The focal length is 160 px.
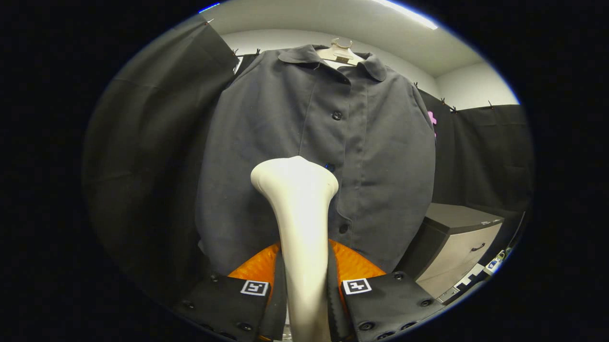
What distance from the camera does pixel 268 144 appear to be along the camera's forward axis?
232 mm

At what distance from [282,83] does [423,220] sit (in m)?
0.430

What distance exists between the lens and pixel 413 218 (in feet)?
0.755

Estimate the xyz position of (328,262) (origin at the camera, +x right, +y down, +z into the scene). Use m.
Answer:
(0.017, 0.076, 0.094)

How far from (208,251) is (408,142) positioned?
427 millimetres

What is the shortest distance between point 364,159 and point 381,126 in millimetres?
84

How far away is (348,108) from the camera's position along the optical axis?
0.827 feet

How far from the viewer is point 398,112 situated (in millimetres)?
261

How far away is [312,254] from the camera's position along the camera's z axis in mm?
97

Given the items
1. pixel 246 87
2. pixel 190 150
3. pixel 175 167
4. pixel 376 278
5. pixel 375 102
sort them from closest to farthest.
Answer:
1. pixel 376 278
2. pixel 246 87
3. pixel 375 102
4. pixel 175 167
5. pixel 190 150

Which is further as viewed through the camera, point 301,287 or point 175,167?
point 175,167

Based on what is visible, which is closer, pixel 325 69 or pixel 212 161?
pixel 212 161

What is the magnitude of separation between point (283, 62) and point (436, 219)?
0.497 metres

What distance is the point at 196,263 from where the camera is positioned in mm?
578

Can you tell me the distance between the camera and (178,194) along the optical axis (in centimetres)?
58.1

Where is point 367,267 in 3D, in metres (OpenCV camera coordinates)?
(0.042, 0.074, 0.079)

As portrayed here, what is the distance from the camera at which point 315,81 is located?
25.2cm
